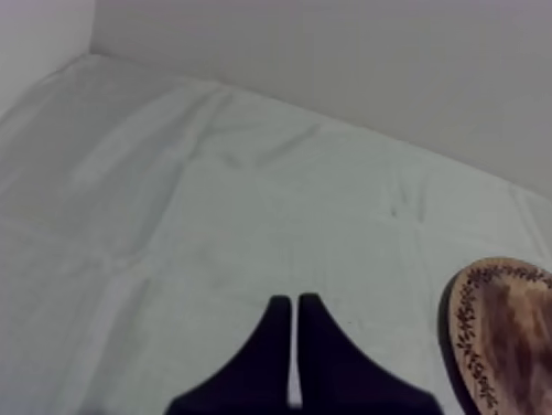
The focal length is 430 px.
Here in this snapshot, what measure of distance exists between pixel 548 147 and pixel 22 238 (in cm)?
79.8

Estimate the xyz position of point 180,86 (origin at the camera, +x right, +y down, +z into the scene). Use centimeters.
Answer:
(-14.6, -18.3, 62.0)

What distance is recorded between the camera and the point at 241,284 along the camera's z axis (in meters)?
0.365

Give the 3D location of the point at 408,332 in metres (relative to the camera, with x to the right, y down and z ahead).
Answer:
(0.121, 0.115, 0.366)

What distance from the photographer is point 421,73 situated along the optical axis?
2.046 ft

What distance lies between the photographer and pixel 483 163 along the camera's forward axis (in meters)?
0.685

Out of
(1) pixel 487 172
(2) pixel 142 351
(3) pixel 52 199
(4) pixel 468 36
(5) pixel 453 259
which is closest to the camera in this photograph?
(2) pixel 142 351

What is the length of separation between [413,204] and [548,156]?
34.9 centimetres

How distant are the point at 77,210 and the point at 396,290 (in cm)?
32.1

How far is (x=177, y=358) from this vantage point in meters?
0.292

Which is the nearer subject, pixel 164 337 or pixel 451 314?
pixel 164 337

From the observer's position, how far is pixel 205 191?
1.479ft

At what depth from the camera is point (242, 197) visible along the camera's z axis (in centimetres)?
46.0

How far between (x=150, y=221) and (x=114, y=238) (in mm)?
43

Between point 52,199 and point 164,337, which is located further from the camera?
point 52,199

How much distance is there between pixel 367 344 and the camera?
34.6cm

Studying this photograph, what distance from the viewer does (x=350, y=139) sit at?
2.073 ft

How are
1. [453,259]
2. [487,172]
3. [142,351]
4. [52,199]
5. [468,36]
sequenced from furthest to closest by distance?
[487,172], [468,36], [453,259], [52,199], [142,351]

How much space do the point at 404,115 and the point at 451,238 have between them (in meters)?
0.249

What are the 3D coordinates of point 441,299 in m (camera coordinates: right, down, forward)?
(0.170, 0.095, 0.409)

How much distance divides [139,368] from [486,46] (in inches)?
25.39

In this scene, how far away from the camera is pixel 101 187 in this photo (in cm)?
41.4

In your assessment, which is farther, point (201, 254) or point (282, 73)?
point (282, 73)
